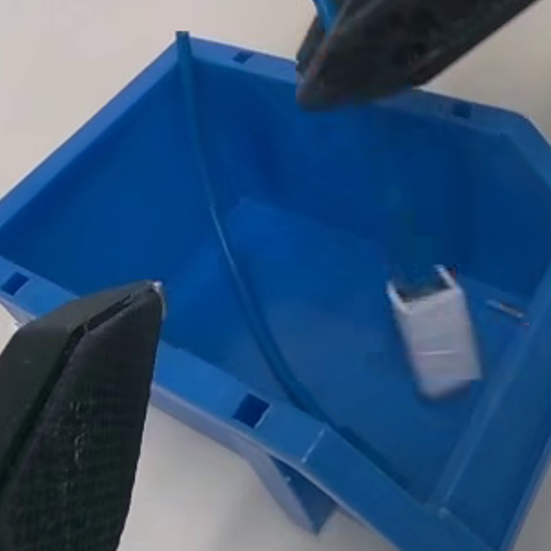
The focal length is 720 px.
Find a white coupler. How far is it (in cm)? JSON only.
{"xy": [431, 334], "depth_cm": 22.0}
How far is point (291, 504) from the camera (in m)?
0.208
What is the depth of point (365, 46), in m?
0.174
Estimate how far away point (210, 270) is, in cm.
28.2
